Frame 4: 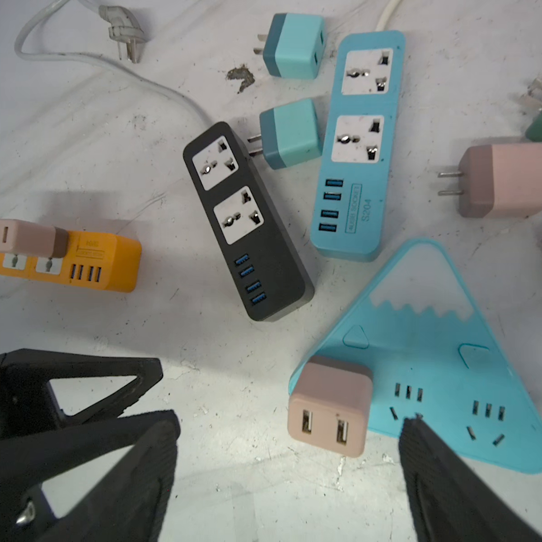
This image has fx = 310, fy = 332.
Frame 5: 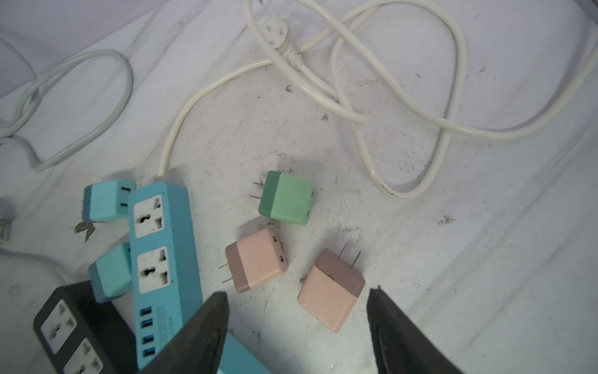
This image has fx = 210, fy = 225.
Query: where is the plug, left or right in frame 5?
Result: Left
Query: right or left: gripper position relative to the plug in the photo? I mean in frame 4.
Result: Left
